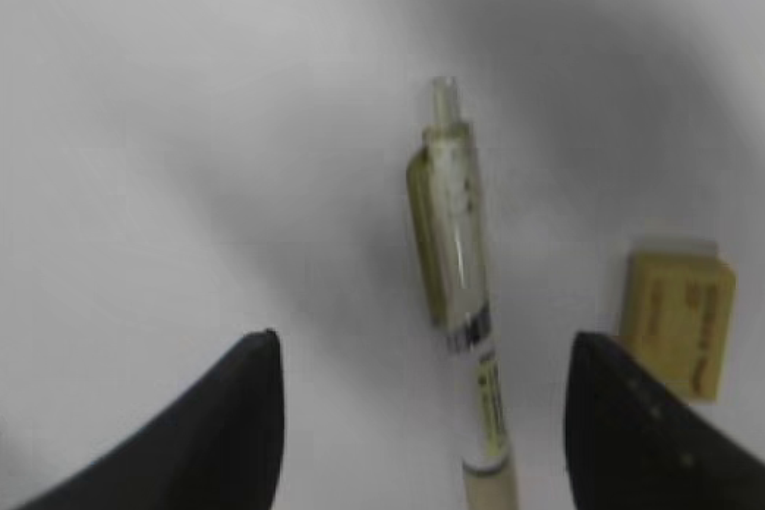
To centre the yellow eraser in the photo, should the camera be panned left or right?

Right

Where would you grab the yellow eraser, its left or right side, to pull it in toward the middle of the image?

Left

